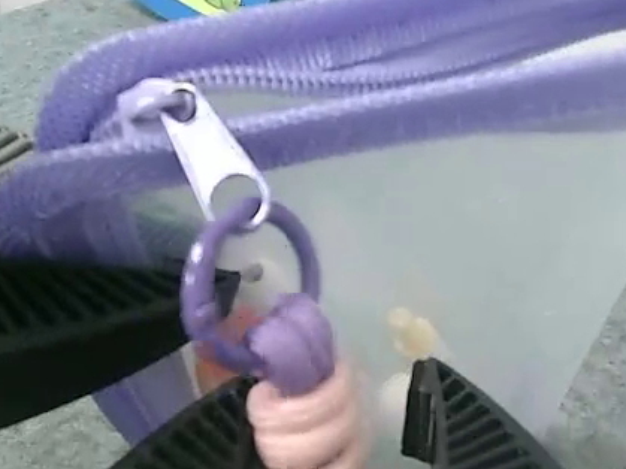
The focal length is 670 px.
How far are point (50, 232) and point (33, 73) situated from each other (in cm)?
48.7

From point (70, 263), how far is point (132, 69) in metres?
0.04

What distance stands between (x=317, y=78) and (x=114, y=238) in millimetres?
45

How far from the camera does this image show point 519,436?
0.10 metres

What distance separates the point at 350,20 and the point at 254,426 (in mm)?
66

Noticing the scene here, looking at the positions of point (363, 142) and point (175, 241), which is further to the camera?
point (175, 241)

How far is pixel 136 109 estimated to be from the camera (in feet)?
0.34

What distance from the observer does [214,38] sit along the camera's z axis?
104mm

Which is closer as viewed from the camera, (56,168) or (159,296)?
(56,168)

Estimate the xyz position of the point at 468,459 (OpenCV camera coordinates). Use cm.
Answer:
(2.3, 3.3, 9.8)

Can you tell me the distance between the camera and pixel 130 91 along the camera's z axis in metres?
0.10

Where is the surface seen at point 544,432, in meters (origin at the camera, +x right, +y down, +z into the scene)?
(0.095, 0.081, 0.270)

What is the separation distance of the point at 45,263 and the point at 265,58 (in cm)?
5.0

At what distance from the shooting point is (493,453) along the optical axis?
10.0cm

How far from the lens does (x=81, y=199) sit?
10.7 centimetres

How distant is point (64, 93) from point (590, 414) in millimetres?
260

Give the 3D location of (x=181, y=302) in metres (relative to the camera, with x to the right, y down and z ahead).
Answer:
(-0.023, 0.012, 0.120)

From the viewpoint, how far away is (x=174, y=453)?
0.306 feet

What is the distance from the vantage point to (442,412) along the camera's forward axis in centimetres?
11.1

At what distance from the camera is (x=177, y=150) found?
0.10 meters
